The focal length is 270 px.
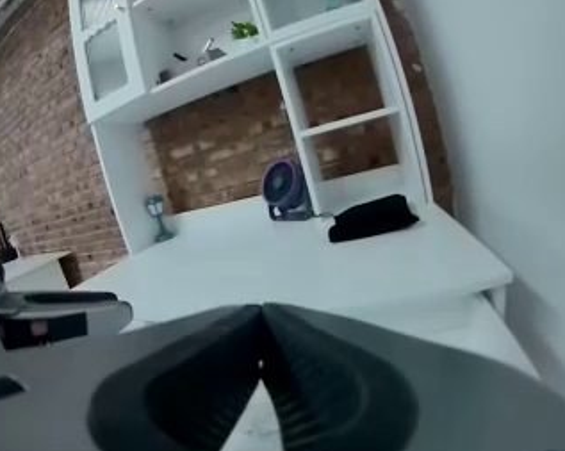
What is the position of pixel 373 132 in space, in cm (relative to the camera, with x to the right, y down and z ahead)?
(32.7, -31.7, 89.2)

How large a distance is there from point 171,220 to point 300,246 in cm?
66.9

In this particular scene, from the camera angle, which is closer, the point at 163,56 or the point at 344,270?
the point at 344,270

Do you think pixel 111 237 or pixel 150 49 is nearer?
pixel 150 49

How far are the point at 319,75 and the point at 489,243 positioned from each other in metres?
0.783

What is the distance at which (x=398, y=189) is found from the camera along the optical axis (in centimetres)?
84.0

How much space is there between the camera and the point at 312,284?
479mm

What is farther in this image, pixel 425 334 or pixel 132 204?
pixel 132 204

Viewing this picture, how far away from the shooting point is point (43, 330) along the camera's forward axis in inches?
6.38

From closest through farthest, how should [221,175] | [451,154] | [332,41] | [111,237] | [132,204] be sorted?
[332,41] → [451,154] → [132,204] → [221,175] → [111,237]

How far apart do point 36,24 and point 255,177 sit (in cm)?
176.9

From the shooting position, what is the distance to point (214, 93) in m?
0.954

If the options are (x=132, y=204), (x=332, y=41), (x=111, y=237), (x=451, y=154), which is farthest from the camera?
(x=111, y=237)

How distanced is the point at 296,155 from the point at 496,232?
69.5 cm

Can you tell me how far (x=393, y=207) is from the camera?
0.572 metres

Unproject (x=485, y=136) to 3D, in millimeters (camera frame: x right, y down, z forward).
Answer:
(523, -201, 576)

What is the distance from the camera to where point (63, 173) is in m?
1.257

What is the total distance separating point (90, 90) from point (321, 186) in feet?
2.824

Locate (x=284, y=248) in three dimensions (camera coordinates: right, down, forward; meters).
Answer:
(0.004, 0.057, 0.665)

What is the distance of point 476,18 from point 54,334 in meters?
0.822

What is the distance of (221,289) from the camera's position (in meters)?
0.545

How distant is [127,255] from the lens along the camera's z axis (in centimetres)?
131.2

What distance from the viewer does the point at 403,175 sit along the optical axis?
0.791m
